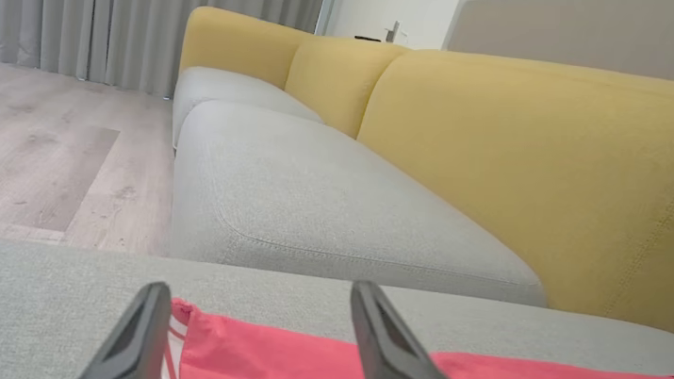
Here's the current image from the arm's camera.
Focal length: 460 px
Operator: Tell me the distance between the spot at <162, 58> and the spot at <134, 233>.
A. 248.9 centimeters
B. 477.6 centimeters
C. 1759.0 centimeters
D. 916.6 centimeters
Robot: A.
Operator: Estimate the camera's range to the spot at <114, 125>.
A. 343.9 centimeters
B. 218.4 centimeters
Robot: B.
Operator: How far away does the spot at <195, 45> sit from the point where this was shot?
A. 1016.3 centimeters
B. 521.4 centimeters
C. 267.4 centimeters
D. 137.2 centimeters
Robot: C.
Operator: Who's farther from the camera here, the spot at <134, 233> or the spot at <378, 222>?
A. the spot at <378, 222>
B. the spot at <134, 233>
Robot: B.
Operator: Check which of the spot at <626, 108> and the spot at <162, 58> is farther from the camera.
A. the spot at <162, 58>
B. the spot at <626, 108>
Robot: A.
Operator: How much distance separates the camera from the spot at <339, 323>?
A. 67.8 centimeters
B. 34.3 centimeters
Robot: B.
